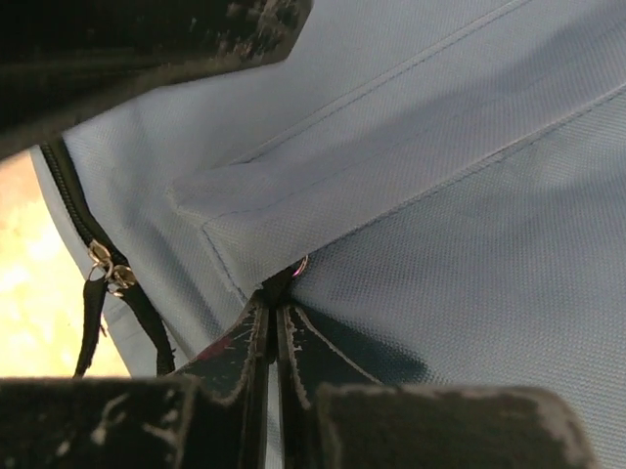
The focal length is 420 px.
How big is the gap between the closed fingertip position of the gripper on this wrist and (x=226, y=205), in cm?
3.8

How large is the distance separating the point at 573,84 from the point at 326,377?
120 millimetres

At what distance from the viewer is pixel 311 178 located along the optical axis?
143mm

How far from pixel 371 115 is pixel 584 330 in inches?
3.79

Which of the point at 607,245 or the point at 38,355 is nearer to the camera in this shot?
the point at 607,245

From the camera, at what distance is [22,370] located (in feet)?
0.77

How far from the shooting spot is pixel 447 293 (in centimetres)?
12.3

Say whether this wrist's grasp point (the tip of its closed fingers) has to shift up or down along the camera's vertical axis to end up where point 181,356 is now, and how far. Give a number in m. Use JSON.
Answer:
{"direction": "down", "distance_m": 0.023}

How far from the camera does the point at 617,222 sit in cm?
13.3

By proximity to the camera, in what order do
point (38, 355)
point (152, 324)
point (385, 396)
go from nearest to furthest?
point (385, 396)
point (152, 324)
point (38, 355)

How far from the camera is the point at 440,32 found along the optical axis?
0.17 meters

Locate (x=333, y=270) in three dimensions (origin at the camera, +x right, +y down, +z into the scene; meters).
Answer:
(0.006, 0.011, 0.132)

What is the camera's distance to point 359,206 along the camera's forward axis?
11.8cm

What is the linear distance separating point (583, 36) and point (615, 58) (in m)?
0.03

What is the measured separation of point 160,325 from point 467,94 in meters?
0.14

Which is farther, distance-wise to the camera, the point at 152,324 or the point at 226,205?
the point at 152,324

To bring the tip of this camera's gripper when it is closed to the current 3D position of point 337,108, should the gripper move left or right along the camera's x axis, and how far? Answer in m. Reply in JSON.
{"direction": "right", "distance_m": 0.023}

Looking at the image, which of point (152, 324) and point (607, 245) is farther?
point (152, 324)

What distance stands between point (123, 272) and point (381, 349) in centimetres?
9.8

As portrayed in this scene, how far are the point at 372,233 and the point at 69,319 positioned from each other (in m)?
0.20

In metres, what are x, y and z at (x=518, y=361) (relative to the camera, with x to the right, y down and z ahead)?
(0.054, 0.033, 0.114)

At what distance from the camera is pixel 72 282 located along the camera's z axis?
240mm

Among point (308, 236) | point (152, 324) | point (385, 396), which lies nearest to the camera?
point (385, 396)

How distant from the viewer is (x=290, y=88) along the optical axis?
0.16 m

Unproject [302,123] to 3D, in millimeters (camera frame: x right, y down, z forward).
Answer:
(-4, -42, 160)

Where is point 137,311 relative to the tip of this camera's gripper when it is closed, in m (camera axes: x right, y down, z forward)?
(-0.051, 0.007, 0.002)

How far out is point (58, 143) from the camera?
0.510 feet
